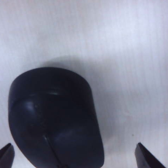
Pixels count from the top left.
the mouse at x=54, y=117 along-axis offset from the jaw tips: 1 centimetre
